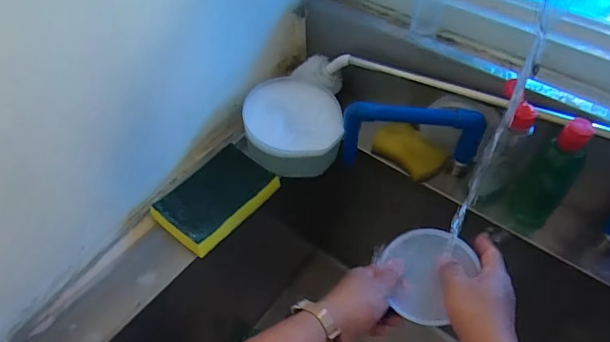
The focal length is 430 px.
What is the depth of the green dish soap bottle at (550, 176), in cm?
52.7
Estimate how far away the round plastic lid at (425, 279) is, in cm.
48.4
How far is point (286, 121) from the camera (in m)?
0.61
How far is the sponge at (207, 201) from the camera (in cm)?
57.5
